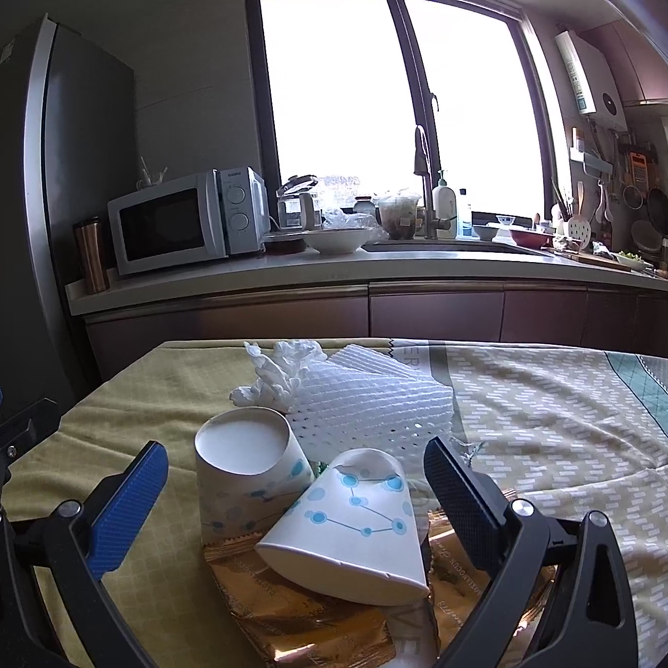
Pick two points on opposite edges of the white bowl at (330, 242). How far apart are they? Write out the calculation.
Physical size ≈ 15.7 cm
Edges: (306, 243), (369, 239)
Size in the image = sqrt((369 - 306)^2 + (243 - 239)^2) = 63 px
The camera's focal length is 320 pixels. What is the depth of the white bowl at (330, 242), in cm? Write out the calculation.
Depth = focal length * physical size / size in the image = 320 * 15.7 / 63 = 79.7 cm
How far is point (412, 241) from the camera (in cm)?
97.9
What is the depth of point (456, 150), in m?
1.05
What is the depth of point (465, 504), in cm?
7.5
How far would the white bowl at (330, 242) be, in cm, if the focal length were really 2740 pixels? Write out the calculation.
Depth = focal length * physical size / size in the image = 2740 * 15.7 / 63 = 682.8 cm
